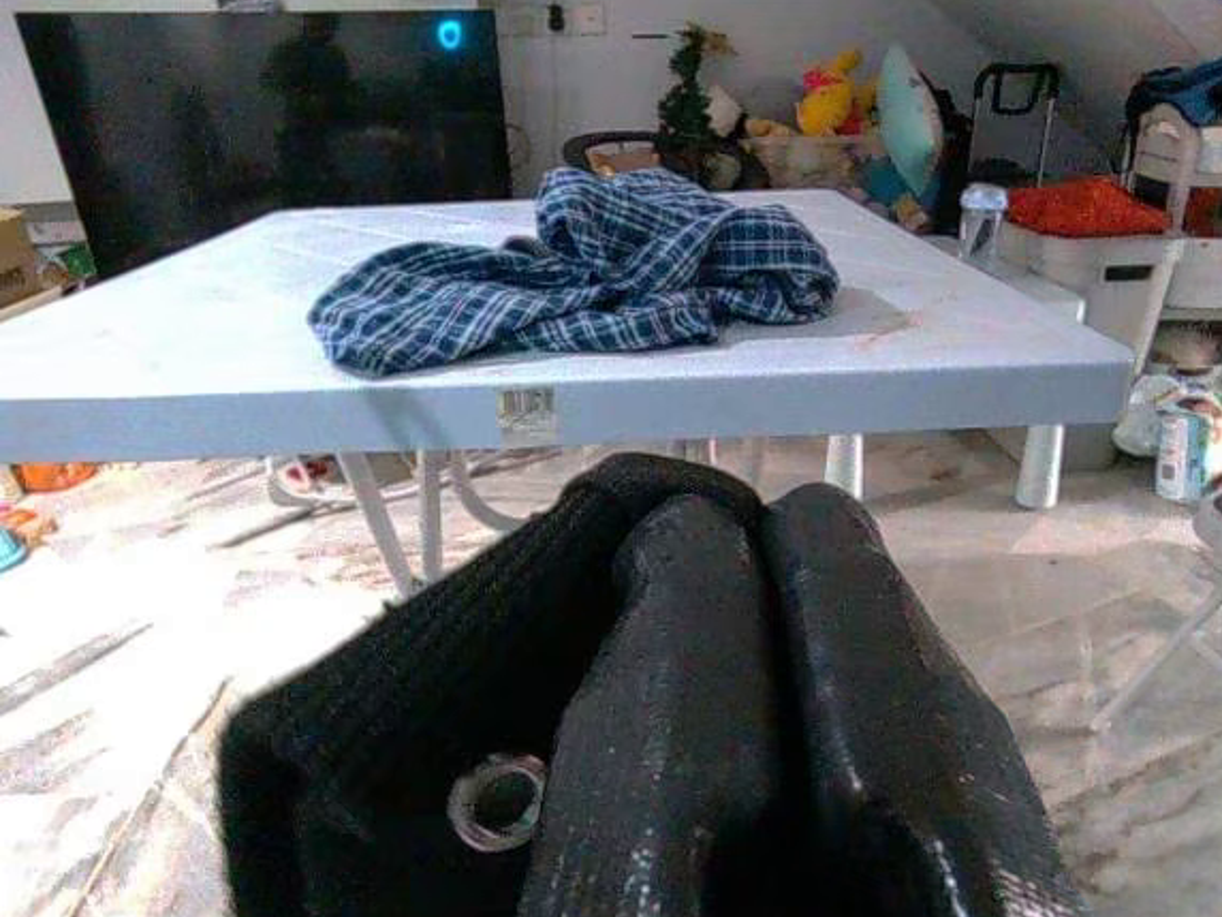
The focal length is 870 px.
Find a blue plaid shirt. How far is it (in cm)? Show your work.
Pixel: (644, 261)
Edges: (333, 285), (815, 238)
Span in pixels = sqrt((815 - 333)^2 + (285 - 238)^2) = 484 px
Real span ≈ 31.8 cm
Depth = focal length * real span / span in pixels = 870 * 31.8 / 484 = 57.2 cm
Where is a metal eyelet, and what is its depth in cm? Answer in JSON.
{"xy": [496, 800], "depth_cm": 7.2}
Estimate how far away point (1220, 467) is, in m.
1.840
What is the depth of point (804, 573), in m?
0.081
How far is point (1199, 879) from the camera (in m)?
1.038
